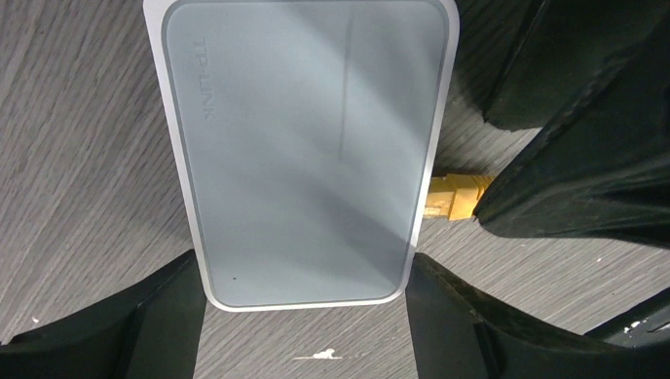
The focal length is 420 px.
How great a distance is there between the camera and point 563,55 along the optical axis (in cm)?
10.4

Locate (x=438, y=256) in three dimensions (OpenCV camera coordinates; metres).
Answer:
(0.042, 0.027, 0.172)

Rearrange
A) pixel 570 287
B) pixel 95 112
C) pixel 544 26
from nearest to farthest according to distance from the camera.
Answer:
pixel 544 26 → pixel 95 112 → pixel 570 287

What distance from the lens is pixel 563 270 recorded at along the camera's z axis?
186 millimetres

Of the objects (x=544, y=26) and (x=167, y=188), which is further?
(x=167, y=188)

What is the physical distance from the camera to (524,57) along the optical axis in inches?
4.22

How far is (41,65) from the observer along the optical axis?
0.361ft

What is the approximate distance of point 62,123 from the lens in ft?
0.393

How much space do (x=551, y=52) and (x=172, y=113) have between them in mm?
92

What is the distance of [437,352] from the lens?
106 millimetres

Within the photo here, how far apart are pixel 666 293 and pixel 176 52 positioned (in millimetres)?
238

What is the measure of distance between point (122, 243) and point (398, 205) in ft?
0.328

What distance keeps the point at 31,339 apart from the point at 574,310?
218 mm

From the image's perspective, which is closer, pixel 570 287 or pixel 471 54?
pixel 471 54

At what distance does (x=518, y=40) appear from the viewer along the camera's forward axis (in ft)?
0.345

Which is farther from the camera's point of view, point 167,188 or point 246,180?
point 167,188

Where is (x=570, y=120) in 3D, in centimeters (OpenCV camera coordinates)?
(4.1, -1.2, 7.6)

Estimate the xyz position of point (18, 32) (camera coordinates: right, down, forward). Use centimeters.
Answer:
(-8.2, -4.1, 10.5)

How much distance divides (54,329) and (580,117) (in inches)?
3.98

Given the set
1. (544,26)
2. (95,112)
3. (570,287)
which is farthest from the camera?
(570,287)

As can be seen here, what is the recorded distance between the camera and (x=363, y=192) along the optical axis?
119 mm

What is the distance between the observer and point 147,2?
0.085m

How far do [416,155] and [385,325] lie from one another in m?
0.108
